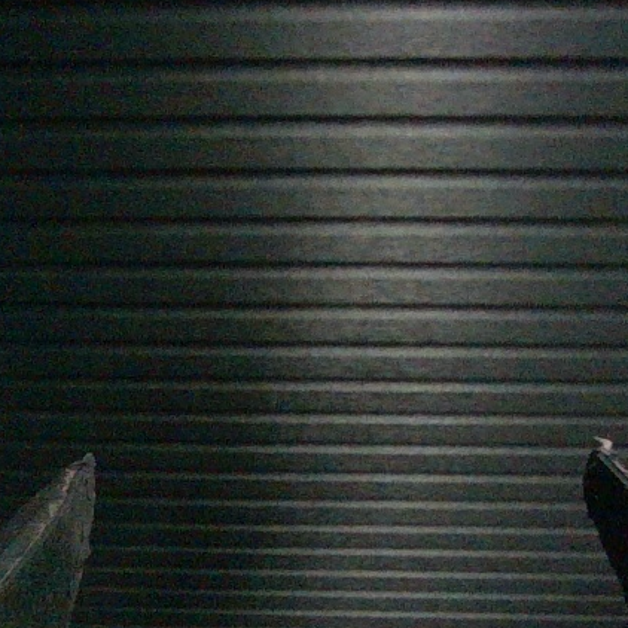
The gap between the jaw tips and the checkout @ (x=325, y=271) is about 8 inches.
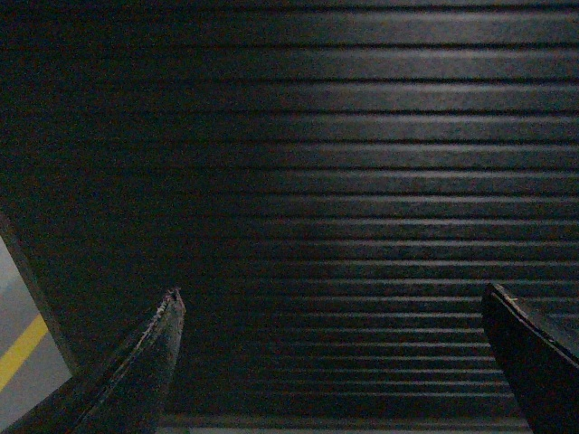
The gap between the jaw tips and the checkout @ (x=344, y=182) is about 8 inches.
